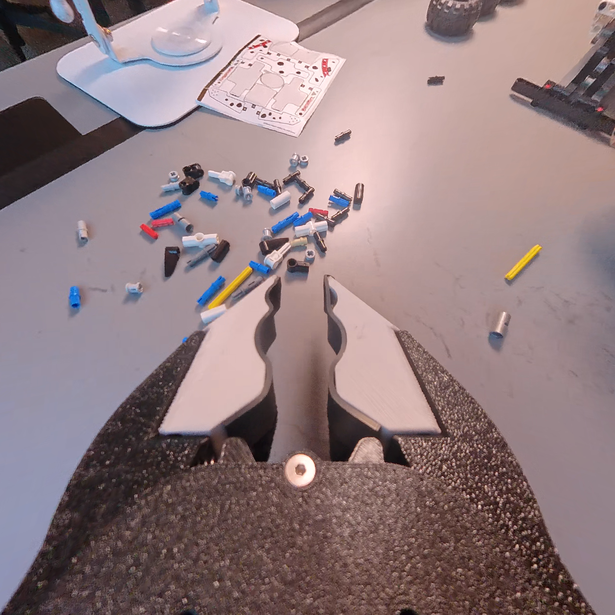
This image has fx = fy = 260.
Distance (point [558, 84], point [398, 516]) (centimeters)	38.4
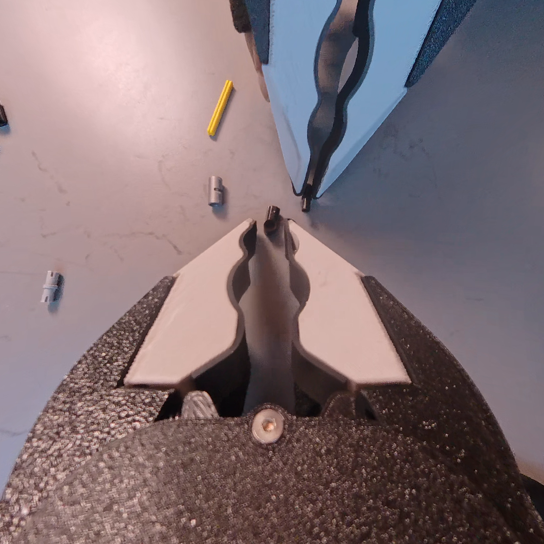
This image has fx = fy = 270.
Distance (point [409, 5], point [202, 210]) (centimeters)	12.7
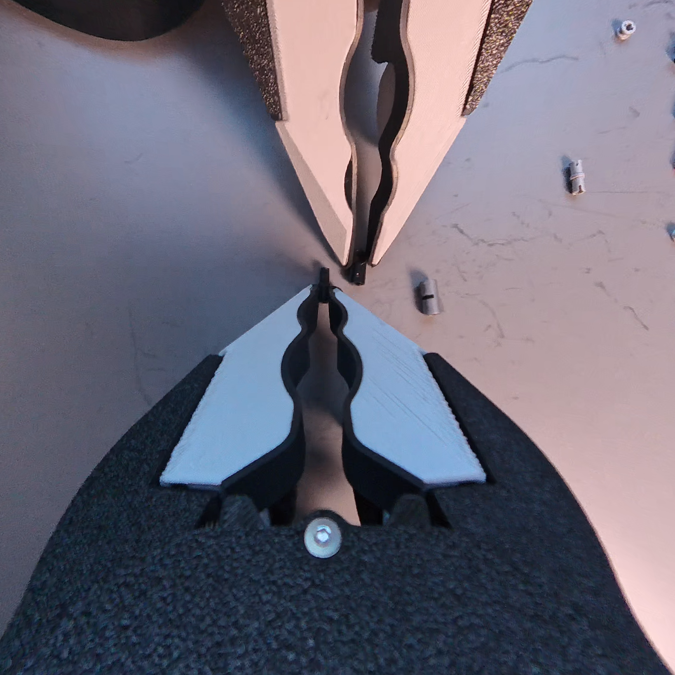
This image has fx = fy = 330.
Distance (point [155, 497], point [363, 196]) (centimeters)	14.6
